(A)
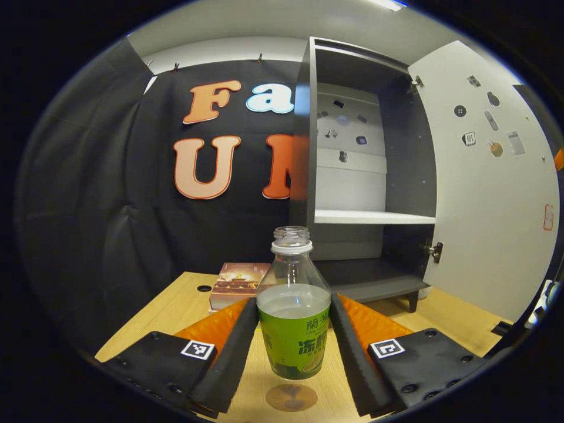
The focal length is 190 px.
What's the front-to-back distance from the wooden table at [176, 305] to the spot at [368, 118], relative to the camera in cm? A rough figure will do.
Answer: roughly 17 cm
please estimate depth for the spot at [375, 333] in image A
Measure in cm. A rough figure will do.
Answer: roughly 7 cm
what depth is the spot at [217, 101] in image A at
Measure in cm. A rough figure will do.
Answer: roughly 77 cm
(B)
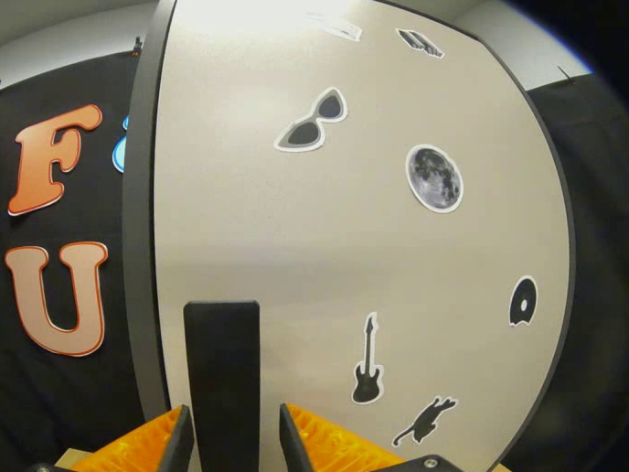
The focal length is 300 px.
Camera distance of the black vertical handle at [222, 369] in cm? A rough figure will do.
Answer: roughly 11 cm
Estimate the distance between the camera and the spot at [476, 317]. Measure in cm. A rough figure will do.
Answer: roughly 19 cm
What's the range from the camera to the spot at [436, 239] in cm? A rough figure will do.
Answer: roughly 18 cm
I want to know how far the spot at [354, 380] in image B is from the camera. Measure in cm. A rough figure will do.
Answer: roughly 15 cm
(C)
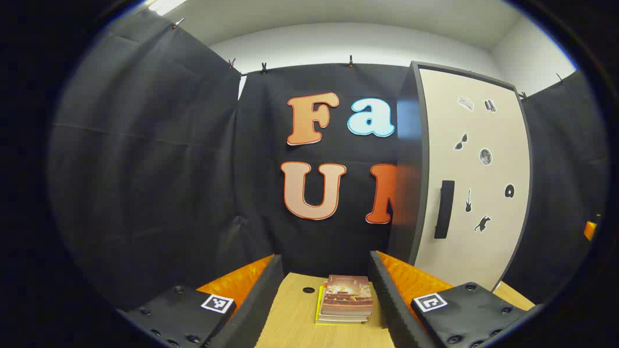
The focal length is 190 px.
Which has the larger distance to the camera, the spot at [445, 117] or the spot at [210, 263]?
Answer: the spot at [210, 263]
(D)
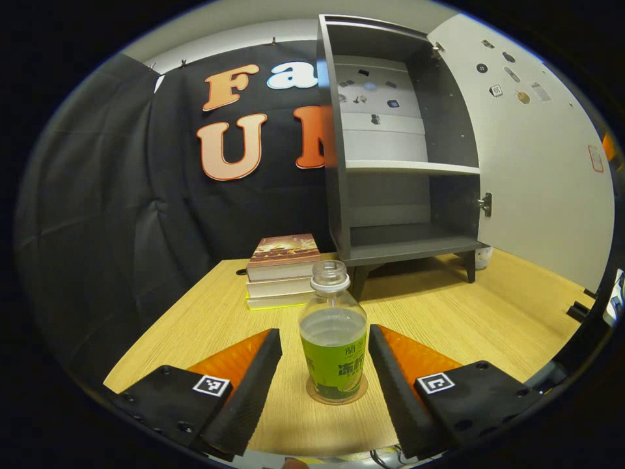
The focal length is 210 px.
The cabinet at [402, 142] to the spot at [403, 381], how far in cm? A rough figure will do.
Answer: roughly 74 cm
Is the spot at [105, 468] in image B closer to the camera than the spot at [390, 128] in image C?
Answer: yes
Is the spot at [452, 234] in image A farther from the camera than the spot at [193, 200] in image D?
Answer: no
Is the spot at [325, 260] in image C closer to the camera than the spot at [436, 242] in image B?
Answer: no
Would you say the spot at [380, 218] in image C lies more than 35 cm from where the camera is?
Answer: yes
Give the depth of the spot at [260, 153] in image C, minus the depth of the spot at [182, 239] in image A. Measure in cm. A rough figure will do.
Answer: 25 cm
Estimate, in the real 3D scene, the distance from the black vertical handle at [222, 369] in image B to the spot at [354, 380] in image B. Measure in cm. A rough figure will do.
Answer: roughly 8 cm
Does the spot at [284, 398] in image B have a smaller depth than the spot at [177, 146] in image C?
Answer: yes
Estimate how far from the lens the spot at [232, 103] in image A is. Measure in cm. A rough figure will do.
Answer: roughly 78 cm
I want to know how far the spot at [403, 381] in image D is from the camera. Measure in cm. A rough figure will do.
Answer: roughly 7 cm
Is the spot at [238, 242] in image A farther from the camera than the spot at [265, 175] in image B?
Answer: yes
